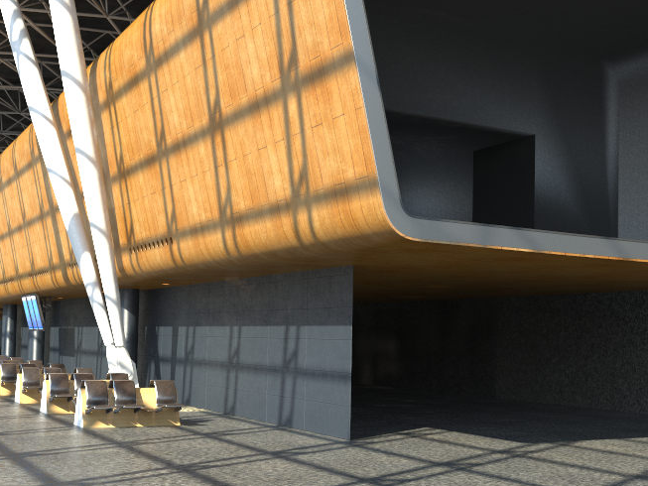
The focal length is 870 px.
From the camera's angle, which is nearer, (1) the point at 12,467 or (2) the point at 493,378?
(1) the point at 12,467

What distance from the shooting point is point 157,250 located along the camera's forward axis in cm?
1855

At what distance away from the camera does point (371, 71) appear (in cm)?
1132

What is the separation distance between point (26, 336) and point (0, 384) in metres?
16.1

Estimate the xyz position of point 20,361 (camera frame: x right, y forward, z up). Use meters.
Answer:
(-10.51, 29.78, -4.10)

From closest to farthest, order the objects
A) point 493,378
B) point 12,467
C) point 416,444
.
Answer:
point 12,467, point 416,444, point 493,378

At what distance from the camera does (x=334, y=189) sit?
12.1m

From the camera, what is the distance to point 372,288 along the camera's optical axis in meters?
21.8

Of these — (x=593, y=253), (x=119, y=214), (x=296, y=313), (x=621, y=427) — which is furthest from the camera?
(x=119, y=214)

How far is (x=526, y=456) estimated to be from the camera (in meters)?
13.4

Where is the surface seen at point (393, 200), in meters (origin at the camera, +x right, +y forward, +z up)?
(0.89, 11.33, 0.54)

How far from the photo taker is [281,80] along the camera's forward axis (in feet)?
42.1

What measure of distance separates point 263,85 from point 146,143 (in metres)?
5.38

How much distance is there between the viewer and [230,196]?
14989mm

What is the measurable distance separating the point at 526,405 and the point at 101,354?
13.6 meters

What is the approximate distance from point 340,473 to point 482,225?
152 inches

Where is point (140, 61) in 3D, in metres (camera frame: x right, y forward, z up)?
(-3.62, 17.40, 3.56)

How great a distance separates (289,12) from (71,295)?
19.4 m

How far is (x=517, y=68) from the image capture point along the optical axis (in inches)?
808

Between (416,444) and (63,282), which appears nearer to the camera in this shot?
(416,444)

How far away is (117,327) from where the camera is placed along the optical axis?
20.8 m

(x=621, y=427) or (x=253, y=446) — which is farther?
(x=621, y=427)

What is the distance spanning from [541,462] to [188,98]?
8618mm
